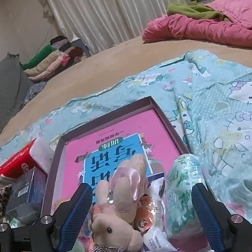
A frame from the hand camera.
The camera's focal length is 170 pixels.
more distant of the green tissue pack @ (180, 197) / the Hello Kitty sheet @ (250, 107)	the Hello Kitty sheet
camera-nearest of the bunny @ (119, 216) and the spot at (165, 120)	the bunny @ (119, 216)
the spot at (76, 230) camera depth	0.081 m
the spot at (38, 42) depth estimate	2.301 m
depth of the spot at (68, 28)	2.294 m
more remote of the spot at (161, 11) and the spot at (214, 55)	the spot at (161, 11)
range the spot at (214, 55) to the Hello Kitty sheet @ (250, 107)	0.346 m
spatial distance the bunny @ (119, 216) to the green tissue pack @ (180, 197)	0.057 m
